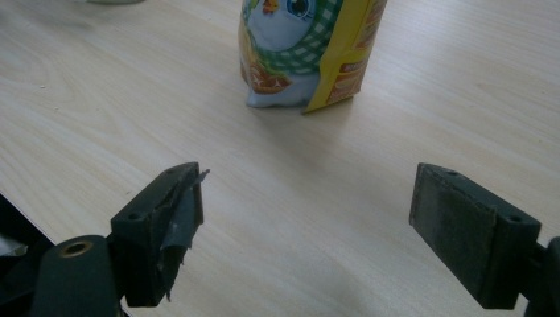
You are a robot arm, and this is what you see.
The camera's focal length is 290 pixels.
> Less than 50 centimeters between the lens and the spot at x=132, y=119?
Yes
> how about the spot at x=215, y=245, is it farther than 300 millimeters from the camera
No
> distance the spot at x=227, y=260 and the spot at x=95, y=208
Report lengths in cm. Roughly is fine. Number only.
8
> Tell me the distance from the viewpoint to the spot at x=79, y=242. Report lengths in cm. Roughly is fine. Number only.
6
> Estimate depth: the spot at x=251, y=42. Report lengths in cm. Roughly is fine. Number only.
15
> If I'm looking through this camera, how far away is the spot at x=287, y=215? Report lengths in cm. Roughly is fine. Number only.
15
